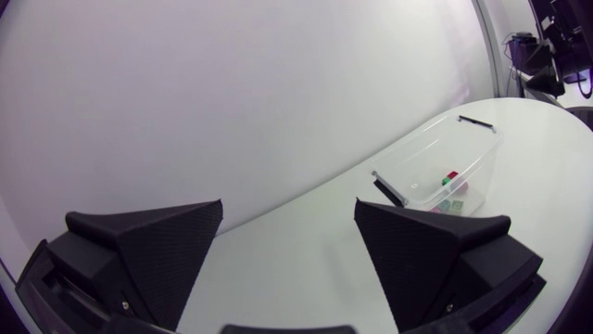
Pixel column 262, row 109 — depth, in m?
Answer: Approx. 0.649 metres
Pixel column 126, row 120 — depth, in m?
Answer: Approx. 0.558 metres
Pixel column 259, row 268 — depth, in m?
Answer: Approx. 0.516 metres
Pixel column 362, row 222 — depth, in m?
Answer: Approx. 0.094 metres
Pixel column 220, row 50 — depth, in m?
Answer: Approx. 0.568 metres
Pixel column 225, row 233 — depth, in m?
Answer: Approx. 0.745 metres
